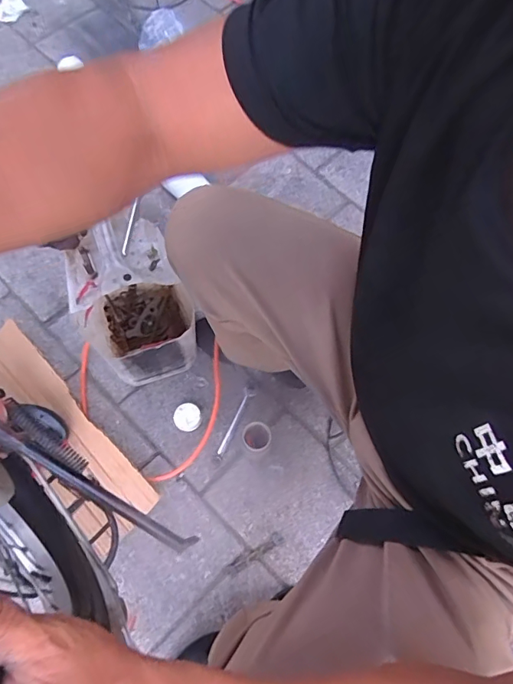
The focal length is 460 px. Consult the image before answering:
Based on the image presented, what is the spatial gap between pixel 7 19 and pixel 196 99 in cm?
146.7

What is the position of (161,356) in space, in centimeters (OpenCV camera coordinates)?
(-17.8, 2.6, 86.1)

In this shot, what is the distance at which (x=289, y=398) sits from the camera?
0.980 metres

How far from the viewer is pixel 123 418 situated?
0.951 m

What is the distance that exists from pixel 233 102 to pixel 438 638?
44.5 centimetres

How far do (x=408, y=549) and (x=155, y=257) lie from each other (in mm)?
565

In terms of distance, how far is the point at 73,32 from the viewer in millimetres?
1311

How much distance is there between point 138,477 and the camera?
2.822ft

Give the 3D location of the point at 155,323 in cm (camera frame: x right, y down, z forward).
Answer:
(-22.0, -4.1, 100.1)

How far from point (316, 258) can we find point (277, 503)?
0.563 metres

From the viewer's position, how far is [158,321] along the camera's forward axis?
39.47 inches

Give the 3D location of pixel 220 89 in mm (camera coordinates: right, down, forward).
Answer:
(-22, -153, 278)

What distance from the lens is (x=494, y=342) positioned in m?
0.241

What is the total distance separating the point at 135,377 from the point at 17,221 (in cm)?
65.6

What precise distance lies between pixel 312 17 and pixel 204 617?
2.899ft

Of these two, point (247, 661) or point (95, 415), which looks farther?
point (95, 415)

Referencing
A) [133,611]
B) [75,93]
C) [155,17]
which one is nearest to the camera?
[75,93]

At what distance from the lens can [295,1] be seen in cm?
26.1

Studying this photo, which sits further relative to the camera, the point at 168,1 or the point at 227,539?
the point at 168,1

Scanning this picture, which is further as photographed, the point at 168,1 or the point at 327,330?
the point at 168,1

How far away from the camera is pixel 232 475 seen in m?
0.913

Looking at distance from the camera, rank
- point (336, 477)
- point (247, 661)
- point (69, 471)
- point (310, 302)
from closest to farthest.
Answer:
point (69, 471) → point (247, 661) → point (310, 302) → point (336, 477)

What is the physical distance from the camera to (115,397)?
95.9 cm
